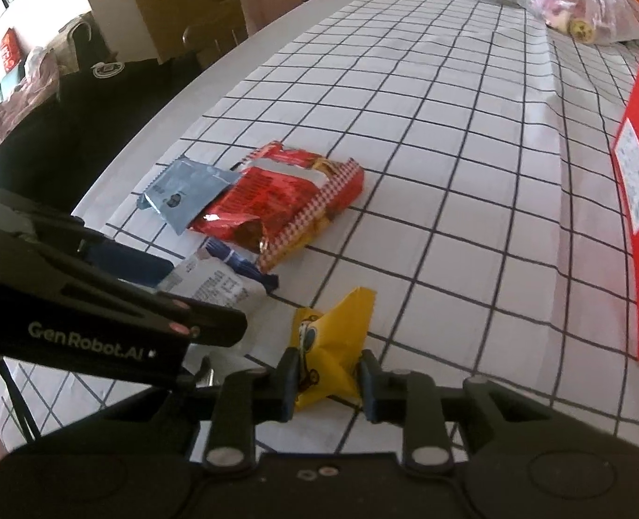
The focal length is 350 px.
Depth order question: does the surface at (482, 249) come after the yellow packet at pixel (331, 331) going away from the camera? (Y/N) Y
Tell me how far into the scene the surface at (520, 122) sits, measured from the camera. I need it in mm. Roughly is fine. around 252 millimetres
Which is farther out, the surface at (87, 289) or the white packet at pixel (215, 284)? the white packet at pixel (215, 284)
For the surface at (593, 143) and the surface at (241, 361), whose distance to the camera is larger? the surface at (593, 143)
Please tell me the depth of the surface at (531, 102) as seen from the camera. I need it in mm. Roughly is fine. around 262 millimetres
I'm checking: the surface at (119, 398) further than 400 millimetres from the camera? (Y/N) N
